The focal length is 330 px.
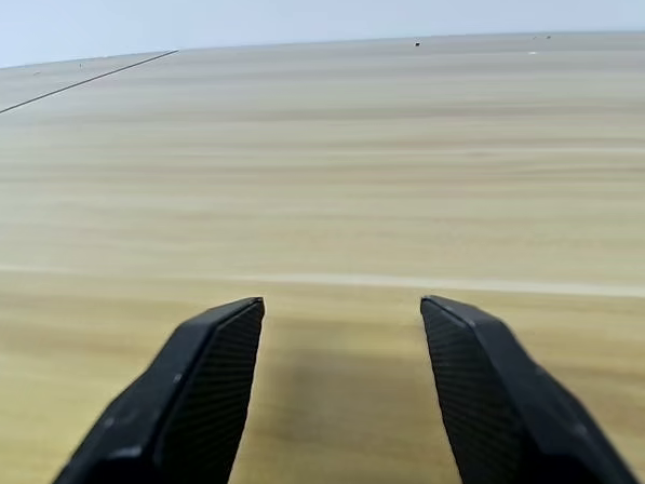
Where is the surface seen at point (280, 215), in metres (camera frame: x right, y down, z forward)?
(-0.023, -0.014, 0.179)

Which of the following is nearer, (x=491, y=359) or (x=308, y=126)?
(x=491, y=359)

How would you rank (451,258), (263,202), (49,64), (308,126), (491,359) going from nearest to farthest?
(491,359) → (451,258) → (263,202) → (308,126) → (49,64)

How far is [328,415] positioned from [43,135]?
369 mm

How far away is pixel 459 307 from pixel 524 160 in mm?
162

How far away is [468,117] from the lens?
0.26m

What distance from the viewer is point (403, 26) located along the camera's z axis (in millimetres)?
503

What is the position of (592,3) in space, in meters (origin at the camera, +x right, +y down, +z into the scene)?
(0.360, -0.317, 0.442)

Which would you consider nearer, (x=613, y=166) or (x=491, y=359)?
(x=491, y=359)

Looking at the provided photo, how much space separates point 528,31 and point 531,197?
0.45 metres

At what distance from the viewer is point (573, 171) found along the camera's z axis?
7.26 inches

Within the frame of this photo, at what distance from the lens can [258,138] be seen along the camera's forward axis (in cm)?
26.2

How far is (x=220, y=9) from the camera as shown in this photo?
524mm

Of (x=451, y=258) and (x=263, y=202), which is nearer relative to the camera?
(x=451, y=258)

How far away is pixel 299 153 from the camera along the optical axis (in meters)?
0.23

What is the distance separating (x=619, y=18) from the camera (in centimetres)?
44.3

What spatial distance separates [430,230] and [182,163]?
0.585 ft

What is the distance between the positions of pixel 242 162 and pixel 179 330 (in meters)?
0.18

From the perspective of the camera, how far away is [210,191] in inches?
8.09

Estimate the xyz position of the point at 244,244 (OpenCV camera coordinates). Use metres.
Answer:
(-0.038, 0.002, 0.163)

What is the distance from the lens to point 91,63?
0.57 meters

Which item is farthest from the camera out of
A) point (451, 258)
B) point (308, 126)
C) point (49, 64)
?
point (49, 64)

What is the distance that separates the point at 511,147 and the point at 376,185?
9.6cm
